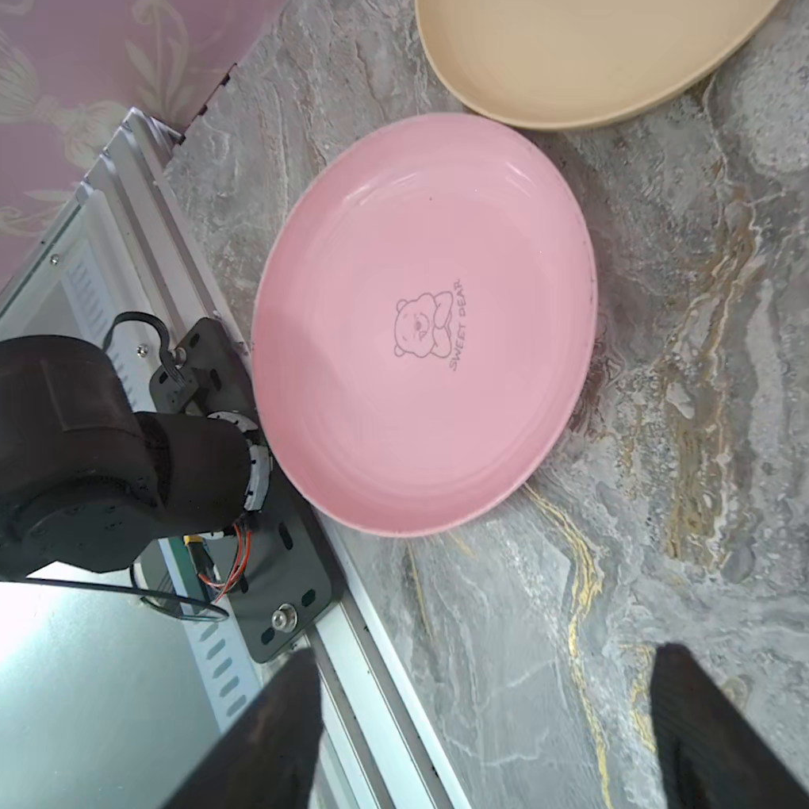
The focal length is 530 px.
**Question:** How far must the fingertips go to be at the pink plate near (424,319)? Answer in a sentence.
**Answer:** The distance from the fingertips to the pink plate is 21.7 centimeters.

